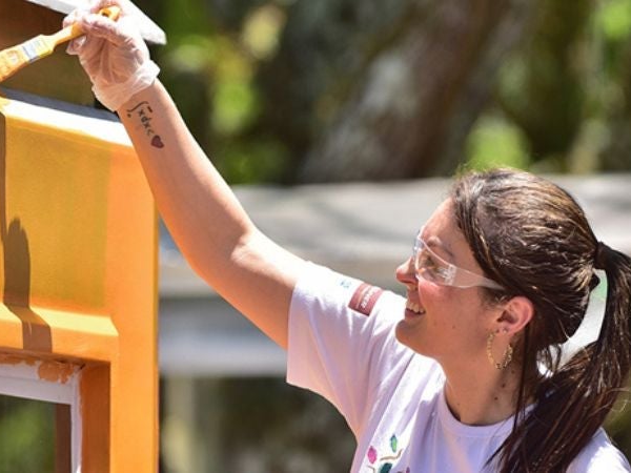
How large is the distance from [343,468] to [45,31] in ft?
37.8

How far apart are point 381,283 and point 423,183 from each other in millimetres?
3960

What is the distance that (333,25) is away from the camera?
1827cm

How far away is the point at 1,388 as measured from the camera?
4.53 meters

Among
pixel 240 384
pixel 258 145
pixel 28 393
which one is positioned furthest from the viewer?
pixel 258 145

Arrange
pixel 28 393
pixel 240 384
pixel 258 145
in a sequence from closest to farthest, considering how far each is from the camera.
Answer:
pixel 28 393
pixel 240 384
pixel 258 145

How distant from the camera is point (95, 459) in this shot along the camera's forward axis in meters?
4.80

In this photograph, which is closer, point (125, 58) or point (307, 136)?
point (125, 58)

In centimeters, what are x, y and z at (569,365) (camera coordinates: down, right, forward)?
(25, 49, 527)

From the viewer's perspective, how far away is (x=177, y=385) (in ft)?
68.8

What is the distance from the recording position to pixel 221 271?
536 centimetres

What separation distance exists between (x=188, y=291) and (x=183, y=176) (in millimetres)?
8615

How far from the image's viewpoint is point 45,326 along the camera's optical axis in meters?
4.48

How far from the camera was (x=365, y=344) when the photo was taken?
5.45m

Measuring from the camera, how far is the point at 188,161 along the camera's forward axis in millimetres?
5207

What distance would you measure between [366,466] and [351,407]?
26cm

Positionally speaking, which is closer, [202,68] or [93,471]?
[93,471]

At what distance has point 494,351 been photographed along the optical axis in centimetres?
522

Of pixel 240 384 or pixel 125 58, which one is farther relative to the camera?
pixel 240 384

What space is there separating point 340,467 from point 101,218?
11604 mm

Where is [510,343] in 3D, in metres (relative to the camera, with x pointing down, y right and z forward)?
(0.21, 0.38, 5.25)

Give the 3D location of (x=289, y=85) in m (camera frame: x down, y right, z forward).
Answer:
(-1.06, -0.18, 19.16)

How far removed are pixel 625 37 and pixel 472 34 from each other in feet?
23.1
